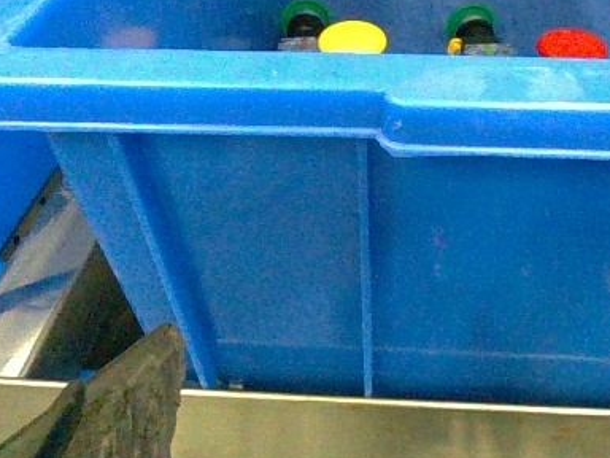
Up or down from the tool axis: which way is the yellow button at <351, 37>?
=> down
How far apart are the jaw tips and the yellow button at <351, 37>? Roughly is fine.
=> 35 cm
